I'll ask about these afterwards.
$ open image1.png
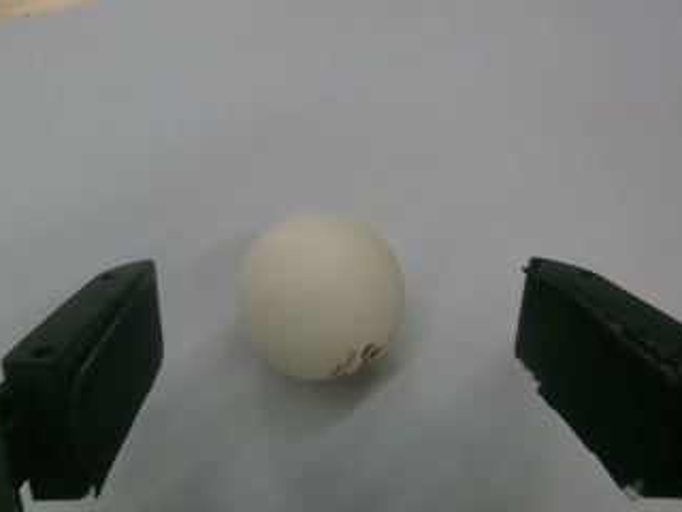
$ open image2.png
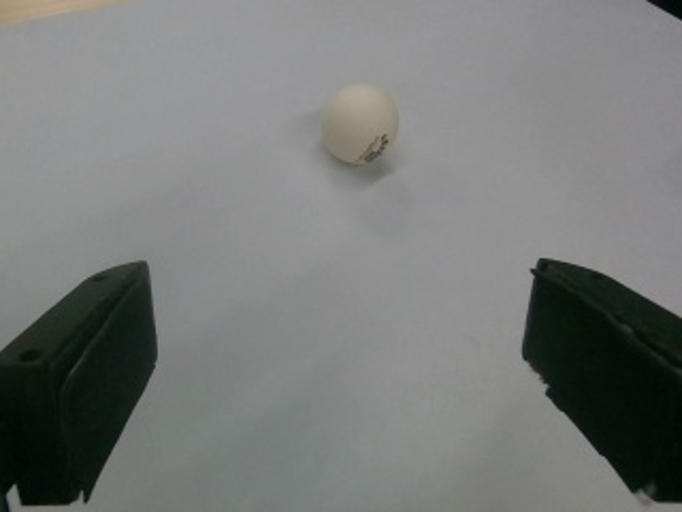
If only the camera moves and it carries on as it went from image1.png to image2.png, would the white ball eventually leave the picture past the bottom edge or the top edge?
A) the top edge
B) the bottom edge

A)

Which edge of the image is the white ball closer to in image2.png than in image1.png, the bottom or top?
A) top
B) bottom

A)

